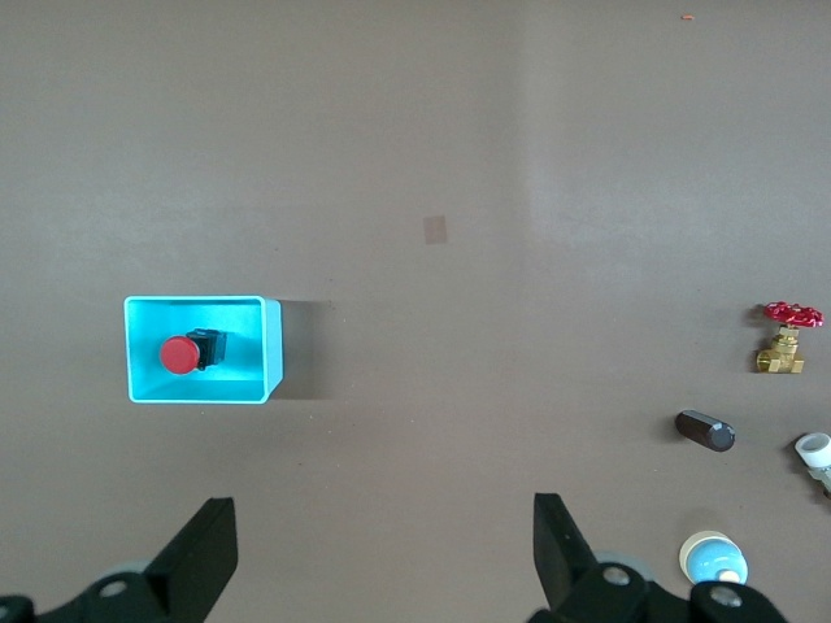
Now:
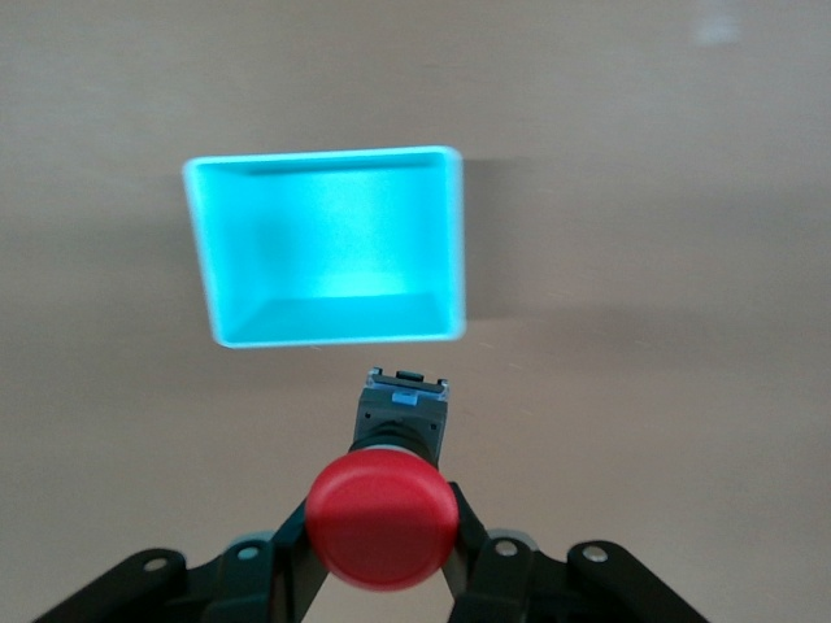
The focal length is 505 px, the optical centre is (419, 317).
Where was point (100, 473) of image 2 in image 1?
[52, 494]
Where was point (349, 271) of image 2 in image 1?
[225, 364]
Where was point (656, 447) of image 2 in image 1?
[428, 497]
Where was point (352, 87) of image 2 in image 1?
[232, 259]
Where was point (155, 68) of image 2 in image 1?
[126, 245]
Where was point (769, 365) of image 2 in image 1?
[497, 440]
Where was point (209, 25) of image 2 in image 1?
[157, 225]
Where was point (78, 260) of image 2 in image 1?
[65, 349]
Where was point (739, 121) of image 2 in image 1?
[453, 286]
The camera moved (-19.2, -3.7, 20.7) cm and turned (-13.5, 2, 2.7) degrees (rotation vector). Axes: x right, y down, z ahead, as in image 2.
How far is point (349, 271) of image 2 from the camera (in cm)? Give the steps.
Same point in image 1: (225, 364)
Lens distortion: small
Corrected for the turn = (225, 364) rotated by (13.5, -2, -2.7) degrees = (203, 254)
Parallax in x = 203 - 349 = -146 px
Pixels from centre = 203 - 419 = -216 px
Depth = (focal length * move right - pixels from centre * move ahead) / parallax = (505 * (-19.2) - (-216) * 20.7) / (-146) = (-9696 - (-4471.2)) / (-146) = -5224.8 / (-146) = 35.8 cm
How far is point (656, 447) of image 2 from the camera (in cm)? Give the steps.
Same point in image 1: (428, 497)
Lens distortion: small
Corrected for the turn = (428, 497) rotated by (13.5, -2, -2.7) degrees = (416, 371)
Parallax in x = 416 - 656 = -240 px
Pixels from centre = 416 - 419 = -3 px
Depth = (focal length * move right - pixels from centre * move ahead) / parallax = (505 * (-19.2) - (-3) * 20.7) / (-240) = (-9696 - (-62.1)) / (-240) = -9633.9 / (-240) = 40.1 cm
